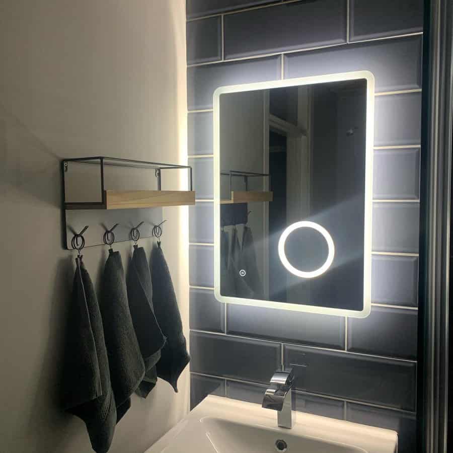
the round light ring on mirror at pixel <328, 245> camera range = 2.2 m
the illuminated mirror border at pixel <368, 192> camera range = 2.1 m
the spot at <192, 181> camera range = 2.3 m
the mirror glass at pixel <295, 194> camera range = 2.2 m
